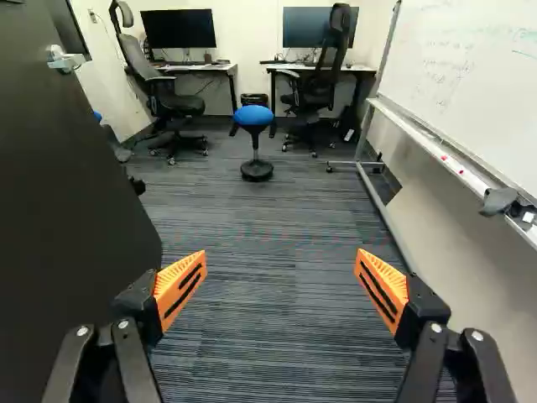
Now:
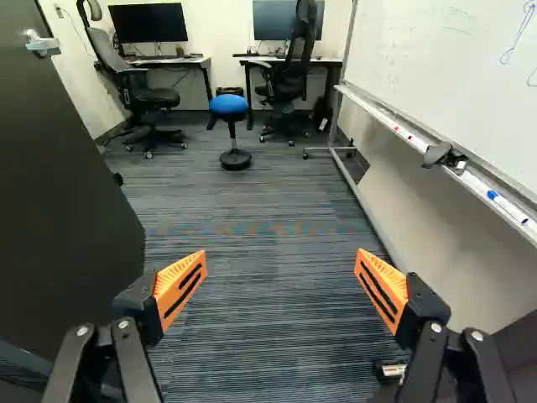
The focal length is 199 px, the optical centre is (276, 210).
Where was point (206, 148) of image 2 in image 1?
[228, 156]
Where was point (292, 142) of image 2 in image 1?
[316, 153]
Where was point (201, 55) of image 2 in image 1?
[228, 62]
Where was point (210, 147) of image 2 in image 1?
[231, 155]
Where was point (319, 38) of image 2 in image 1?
[350, 46]
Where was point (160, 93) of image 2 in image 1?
[186, 101]
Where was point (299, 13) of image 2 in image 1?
[333, 22]
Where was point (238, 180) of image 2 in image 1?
[258, 192]
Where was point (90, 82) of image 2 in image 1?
[119, 85]
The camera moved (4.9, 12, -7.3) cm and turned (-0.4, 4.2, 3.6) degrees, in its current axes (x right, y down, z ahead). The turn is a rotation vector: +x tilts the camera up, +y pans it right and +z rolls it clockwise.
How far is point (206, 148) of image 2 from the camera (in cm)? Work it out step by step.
In image 1: (228, 156)
Lens distortion: small
Corrected for the turn = (228, 156) rotated by (0.4, -4.2, -3.6) degrees = (209, 157)
Shift in y = 157 - 148 = 9 px, too small to triangulate
Estimated depth: about 227.9 cm
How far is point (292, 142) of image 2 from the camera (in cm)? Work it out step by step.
In image 1: (316, 153)
Lens distortion: small
Corrected for the turn = (316, 153) rotated by (0.4, -4.2, -3.6) degrees = (297, 150)
Shift in y = 150 - 142 = 8 px, too small to triangulate
Estimated depth: about 231.8 cm
